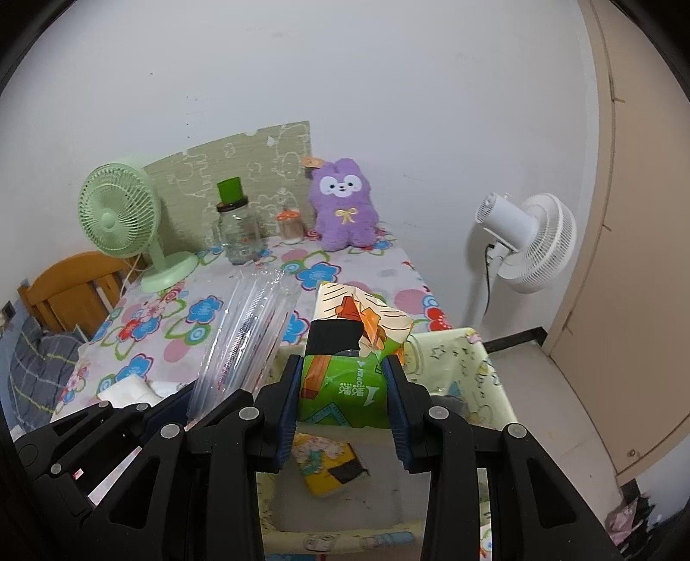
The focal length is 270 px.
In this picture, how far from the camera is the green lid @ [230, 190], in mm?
476 millimeters.

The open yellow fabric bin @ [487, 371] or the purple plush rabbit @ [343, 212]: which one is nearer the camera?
The open yellow fabric bin.

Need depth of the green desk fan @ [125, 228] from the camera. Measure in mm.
382 millimeters.

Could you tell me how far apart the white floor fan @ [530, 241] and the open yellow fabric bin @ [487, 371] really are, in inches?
21.5 inches.

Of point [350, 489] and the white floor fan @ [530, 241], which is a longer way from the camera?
The white floor fan @ [530, 241].

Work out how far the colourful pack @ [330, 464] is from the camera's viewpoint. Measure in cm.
18.6 centimeters.

